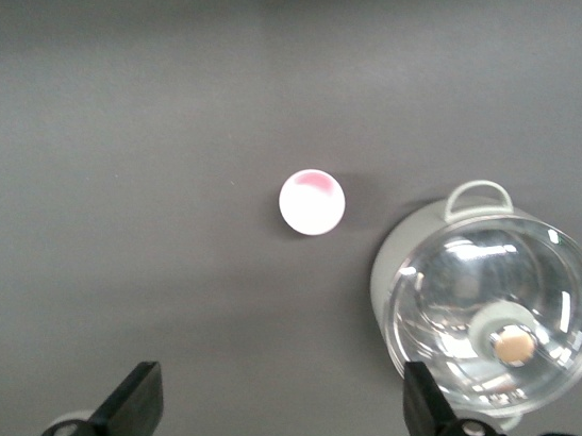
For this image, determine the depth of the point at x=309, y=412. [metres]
0.632 m
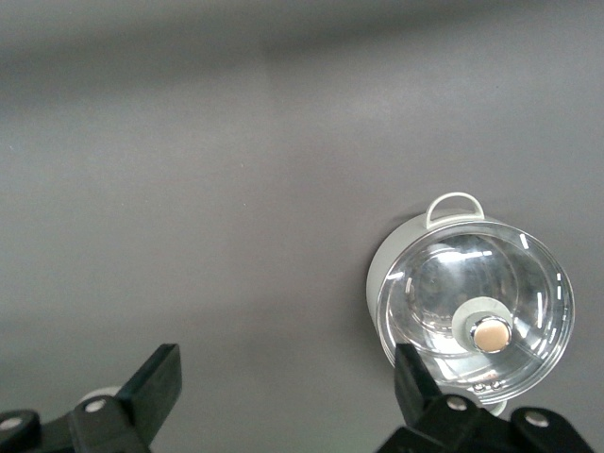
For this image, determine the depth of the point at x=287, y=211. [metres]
0.585 m
